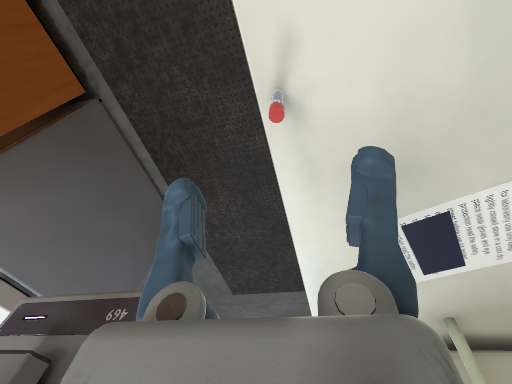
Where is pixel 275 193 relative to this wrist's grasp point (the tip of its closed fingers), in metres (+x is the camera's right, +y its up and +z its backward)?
(0.123, -0.016, -1.540)

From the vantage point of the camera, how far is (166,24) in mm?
1103

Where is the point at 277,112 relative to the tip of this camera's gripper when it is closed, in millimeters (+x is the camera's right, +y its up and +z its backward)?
(8, 53, -60)

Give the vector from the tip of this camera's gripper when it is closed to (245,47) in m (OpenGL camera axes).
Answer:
(-0.016, 0.110, -0.076)

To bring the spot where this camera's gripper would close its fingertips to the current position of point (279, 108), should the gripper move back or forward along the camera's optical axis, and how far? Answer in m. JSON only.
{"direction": "forward", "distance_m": 0.058}

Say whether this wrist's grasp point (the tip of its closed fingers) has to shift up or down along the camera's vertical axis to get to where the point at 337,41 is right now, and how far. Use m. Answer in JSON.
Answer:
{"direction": "up", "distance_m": 0.110}

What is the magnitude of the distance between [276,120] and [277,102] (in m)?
0.014

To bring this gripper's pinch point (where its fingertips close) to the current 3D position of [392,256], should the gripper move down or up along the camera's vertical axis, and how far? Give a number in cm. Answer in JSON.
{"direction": "down", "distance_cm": 2.3}

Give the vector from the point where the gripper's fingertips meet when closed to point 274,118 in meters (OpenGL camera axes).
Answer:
(0.006, 0.050, -0.063)

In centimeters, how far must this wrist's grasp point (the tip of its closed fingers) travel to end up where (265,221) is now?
173.4

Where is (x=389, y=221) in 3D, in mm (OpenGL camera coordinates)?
(42, -9, -77)

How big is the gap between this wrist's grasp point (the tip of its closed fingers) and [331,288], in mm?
67

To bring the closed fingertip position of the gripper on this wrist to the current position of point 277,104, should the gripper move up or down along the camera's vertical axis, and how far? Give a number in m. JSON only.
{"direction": "up", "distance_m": 0.060}

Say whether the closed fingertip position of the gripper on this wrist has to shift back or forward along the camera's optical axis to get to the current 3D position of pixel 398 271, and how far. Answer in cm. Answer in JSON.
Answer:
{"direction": "back", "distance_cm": 5.8}

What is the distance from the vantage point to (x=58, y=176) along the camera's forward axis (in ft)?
3.456

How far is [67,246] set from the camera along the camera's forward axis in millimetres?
1048

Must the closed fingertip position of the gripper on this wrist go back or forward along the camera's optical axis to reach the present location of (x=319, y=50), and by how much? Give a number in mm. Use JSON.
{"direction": "forward", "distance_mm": 73}

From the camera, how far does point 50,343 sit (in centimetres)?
36.2

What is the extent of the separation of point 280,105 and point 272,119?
12 mm
